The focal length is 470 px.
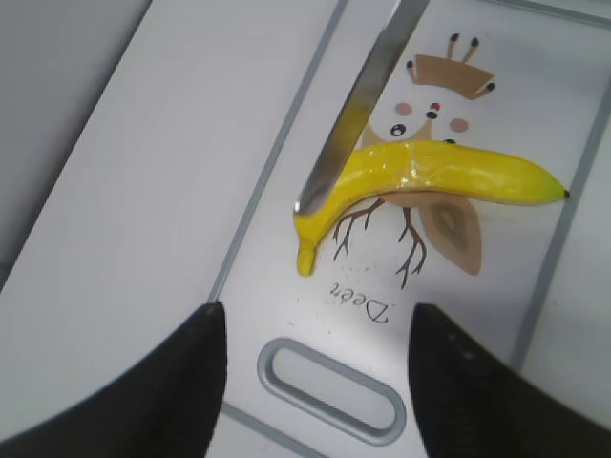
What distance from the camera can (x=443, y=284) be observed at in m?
0.330

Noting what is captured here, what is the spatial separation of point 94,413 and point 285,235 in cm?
29.5

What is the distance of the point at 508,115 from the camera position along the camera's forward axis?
347mm

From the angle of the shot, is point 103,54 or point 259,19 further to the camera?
point 103,54

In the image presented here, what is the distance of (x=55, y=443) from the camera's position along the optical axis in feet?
0.205

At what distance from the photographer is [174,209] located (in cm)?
40.0

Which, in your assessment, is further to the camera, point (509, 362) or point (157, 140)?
point (157, 140)

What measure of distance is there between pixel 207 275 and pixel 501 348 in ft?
0.734

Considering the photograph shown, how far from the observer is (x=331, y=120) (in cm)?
37.6

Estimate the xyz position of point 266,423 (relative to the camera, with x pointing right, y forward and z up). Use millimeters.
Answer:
(-30, 342, -151)

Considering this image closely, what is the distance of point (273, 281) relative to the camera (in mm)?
361

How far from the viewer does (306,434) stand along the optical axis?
33.4 cm

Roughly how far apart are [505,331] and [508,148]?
0.130m

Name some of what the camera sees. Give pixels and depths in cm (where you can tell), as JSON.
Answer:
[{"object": "blade", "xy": [359, 100]}, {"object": "board", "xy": [289, 145], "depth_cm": 38.1}]

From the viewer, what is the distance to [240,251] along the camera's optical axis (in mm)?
372

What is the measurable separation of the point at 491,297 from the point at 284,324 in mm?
148

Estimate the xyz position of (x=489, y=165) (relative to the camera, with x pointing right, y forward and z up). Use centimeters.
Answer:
(11.9, 30.9, 3.3)

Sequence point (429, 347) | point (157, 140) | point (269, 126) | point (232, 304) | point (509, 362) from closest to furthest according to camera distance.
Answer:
point (429, 347) < point (509, 362) < point (232, 304) < point (269, 126) < point (157, 140)
